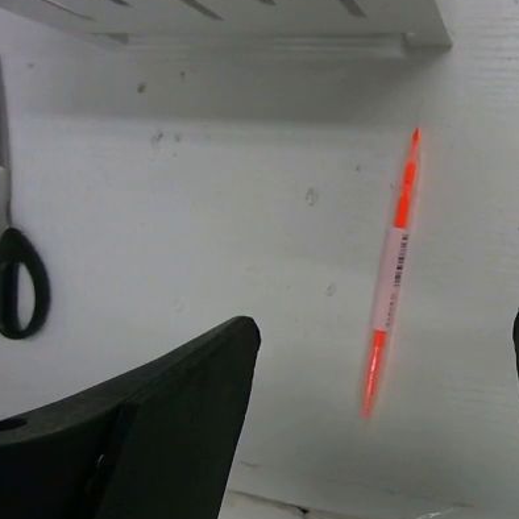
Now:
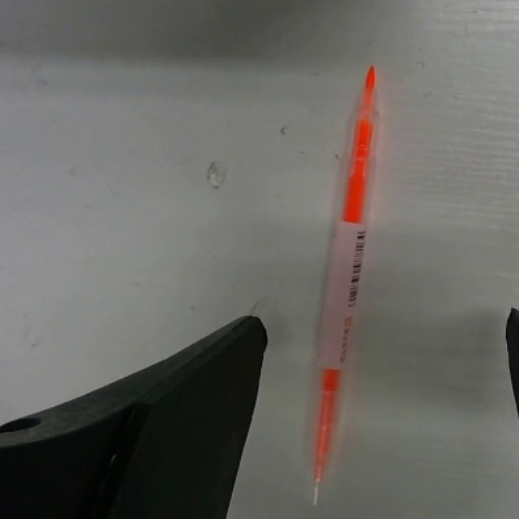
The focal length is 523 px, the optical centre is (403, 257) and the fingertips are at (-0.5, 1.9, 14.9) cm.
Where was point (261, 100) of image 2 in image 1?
[344, 149]
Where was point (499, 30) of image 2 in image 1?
[500, 106]
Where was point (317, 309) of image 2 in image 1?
[373, 288]
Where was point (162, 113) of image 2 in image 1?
[280, 157]
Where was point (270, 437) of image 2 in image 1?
[332, 380]
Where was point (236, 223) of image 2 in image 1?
[323, 228]
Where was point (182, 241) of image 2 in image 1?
[286, 240]
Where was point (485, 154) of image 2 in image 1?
[490, 186]
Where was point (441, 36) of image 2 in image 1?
[463, 109]
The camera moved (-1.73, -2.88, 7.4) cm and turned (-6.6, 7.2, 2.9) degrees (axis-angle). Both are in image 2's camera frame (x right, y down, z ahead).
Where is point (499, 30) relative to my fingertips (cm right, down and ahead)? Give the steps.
Match in image 1: (500, 106)
Lens distortion: small
Without the rotation = (500, 106) rotated by (6.6, -7.2, -2.9) degrees = (426, 38)
Parallax in x = 426 - 499 = -73 px
Pixels from centre = 426 - 403 = 23 px
Depth = (focal length · move right - pixels from centre · move ahead) / parallax = (523 · (-1.73) - 23 · 7.4) / (-73) = (-904.79 - 170.2) / (-73) = -1074.99 / (-73) = 14.7 cm
Right of the camera = (x - centre x) · depth / focal length = (499 - 403) · 14.7 / 523 = 2.7 cm
Down from the camera = (y - centre y) · depth / focal length = (30 - 257) · 14.7 / 523 = -6.4 cm
From the fingertips = (right, down, depth) - fingertips = (2.7, -6.4, 14.7) - (-0.5, 1.9, 14.9) = (3.2, -8.3, -0.2) cm
Would the fingertips close on that exact spot? no
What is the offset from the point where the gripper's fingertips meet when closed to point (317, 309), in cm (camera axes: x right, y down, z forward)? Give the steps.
Match in image 1: (373, 288)
Lens distortion: small
Without the rotation = (373, 288) rotated by (6.6, -7.2, -2.9) degrees = (306, 231)
Parallax in y = 231 - 309 = -78 px
Pixels from centre = 231 - 257 = -26 px
Depth = (focal length · move down - pixels from centre · move ahead) / parallax = (523 · (-2.88) - (-26) · 7.4) / (-78) = (-1506.24 - (-192.4)) / (-78) = -1313.84 / (-78) = 16.8 cm
Right of the camera = (x - centre x) · depth / focal length = (317 - 403) · 16.8 / 523 = -2.8 cm
Down from the camera = (y - centre y) · depth / focal length = (309 - 257) · 16.8 / 523 = 1.7 cm
From the fingertips = (right, down, depth) - fingertips = (-2.8, 1.7, 16.8) - (-0.5, 1.9, 14.9) = (-2.3, -0.2, 1.9) cm
Would the fingertips close on that exact spot? maybe
